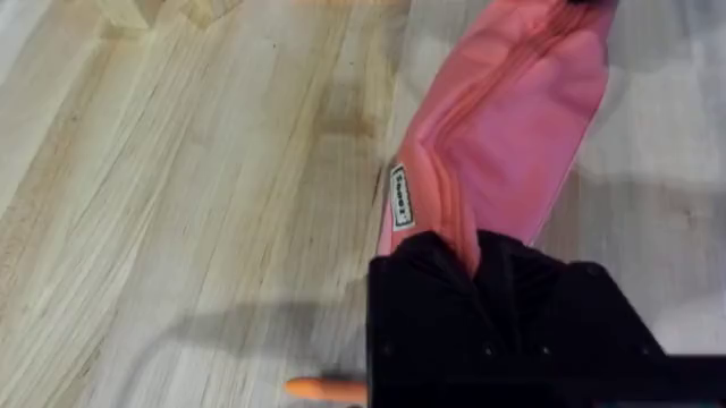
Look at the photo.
In this image, the depth of pixel (x=86, y=236) is roughly 25.9 centimeters.
Measured in 3D, the distance from pixel (x=86, y=236) to the bag at (x=511, y=126) is 25.8 centimeters.
Measured from the camera, pixel (x=300, y=326) is 24.4 centimeters away.
The z-distance from the camera to the bag at (x=511, y=126) is 20.2 centimeters.
The distance from the camera to pixel (x=577, y=228) comes out to 27.3 centimeters.
The image puts pixel (x=185, y=51) at a depth of 31.1 centimeters.
The range from the camera to pixel (x=183, y=291) is 24.9 centimeters.
